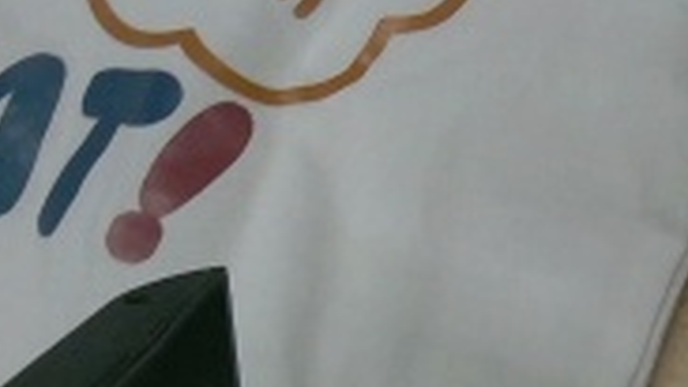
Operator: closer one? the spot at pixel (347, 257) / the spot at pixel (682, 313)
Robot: The spot at pixel (682, 313) is the nearer one.
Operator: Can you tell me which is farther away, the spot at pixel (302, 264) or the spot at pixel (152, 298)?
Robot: The spot at pixel (302, 264) is deeper.
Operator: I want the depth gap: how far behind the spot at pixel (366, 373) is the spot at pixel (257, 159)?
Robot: The spot at pixel (257, 159) is farther by 3.1cm.
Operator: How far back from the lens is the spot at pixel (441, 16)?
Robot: 17.1cm from the camera.
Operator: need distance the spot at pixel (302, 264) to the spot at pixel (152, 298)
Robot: Somewhere around 6.0cm.
